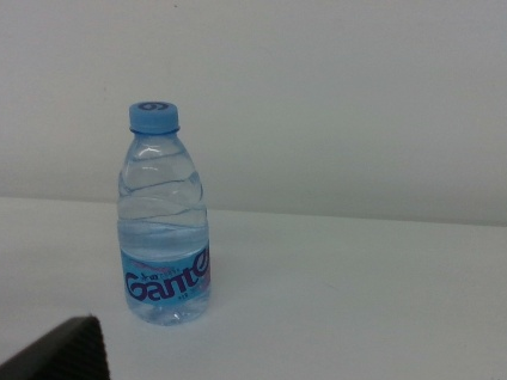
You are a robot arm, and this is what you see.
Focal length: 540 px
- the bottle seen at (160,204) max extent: 17.0 cm
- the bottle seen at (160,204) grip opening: 6.4 cm
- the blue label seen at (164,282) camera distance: 40.7 cm
